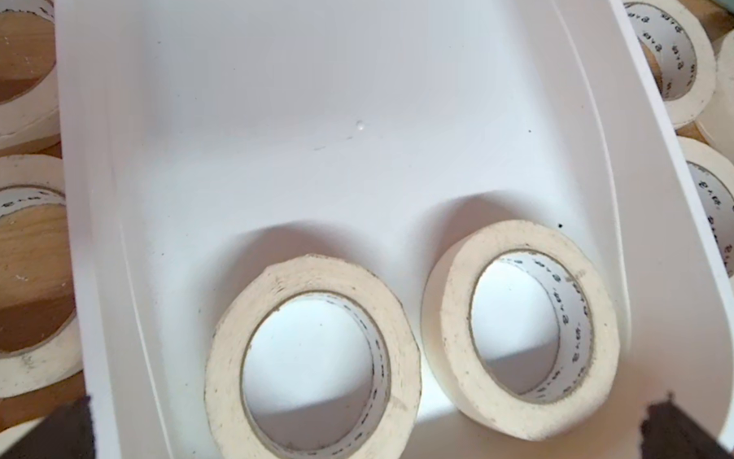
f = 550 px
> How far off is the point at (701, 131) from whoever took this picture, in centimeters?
About 44.2 cm
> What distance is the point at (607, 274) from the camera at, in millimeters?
About 390 mm
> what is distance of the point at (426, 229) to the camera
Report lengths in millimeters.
About 373 mm
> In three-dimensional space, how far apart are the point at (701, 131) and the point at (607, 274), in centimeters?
About 15.6 cm
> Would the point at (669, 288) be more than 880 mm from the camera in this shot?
No
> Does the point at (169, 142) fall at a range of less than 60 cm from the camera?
Yes
